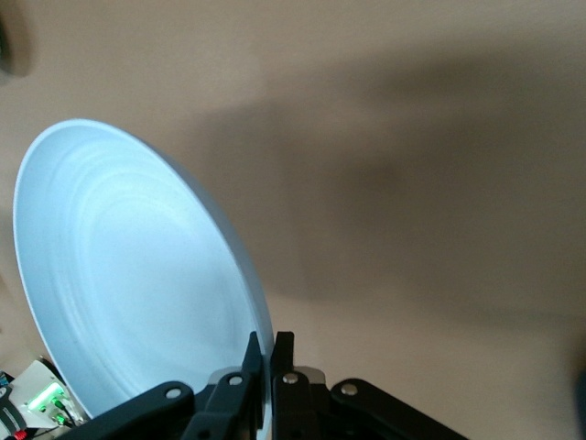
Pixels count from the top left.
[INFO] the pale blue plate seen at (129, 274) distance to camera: 22 centimeters
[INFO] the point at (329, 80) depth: 28 centimeters
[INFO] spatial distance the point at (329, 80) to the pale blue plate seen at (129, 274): 20 centimeters
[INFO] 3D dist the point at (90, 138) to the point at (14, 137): 50 centimeters
